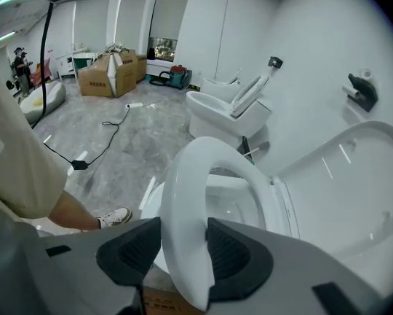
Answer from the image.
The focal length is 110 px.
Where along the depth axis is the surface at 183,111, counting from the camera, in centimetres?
154.0 cm or so.
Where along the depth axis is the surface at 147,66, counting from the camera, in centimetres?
204.0 cm or so.
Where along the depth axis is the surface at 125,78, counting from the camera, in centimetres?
127.2 cm or so.
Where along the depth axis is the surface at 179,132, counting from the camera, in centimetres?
119.7 cm or so.
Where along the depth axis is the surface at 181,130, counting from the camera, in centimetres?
123.1 cm or so.
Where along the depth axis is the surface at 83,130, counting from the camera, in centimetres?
79.6 cm or so.
